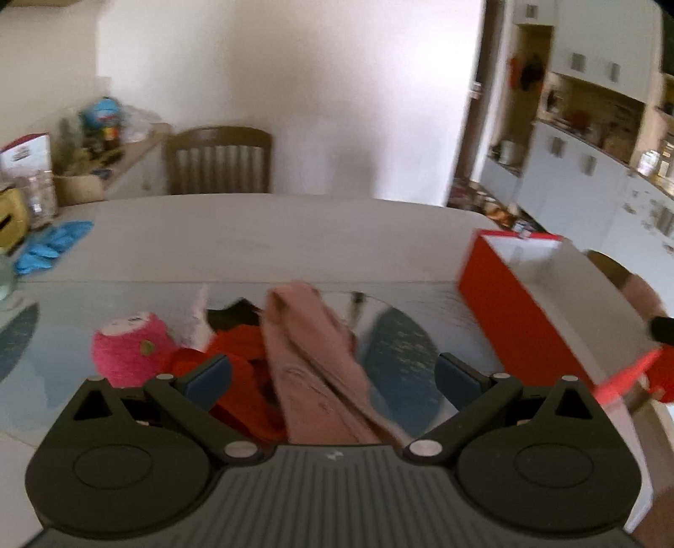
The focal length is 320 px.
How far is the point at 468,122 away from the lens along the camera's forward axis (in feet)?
9.114

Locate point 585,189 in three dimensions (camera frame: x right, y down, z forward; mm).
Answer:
(1741, -630, 1611)

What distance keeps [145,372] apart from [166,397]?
0.248 m

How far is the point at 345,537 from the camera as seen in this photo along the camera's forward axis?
37 millimetres

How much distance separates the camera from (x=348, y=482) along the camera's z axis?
0.164ft

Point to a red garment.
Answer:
(244, 371)

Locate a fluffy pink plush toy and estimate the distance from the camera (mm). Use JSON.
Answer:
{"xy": [127, 350], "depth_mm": 268}

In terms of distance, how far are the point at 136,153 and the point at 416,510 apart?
120.2 cm

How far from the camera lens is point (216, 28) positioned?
853 millimetres

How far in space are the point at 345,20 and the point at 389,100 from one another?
0.394m

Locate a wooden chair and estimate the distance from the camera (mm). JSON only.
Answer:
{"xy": [217, 160], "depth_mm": 1158}

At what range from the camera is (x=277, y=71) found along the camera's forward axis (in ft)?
3.347

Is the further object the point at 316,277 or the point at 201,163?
the point at 201,163

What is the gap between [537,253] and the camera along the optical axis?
469 millimetres

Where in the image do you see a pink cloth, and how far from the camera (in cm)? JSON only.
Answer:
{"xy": [312, 358], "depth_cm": 30.0}

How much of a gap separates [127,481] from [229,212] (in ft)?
2.151

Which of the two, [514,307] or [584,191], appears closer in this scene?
[514,307]

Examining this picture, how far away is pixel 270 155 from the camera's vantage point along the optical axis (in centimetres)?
113.6

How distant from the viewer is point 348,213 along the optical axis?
2.221 ft

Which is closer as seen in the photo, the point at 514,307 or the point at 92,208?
the point at 514,307

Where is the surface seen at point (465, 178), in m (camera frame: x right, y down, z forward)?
(1.399, -1.087, 3.050)
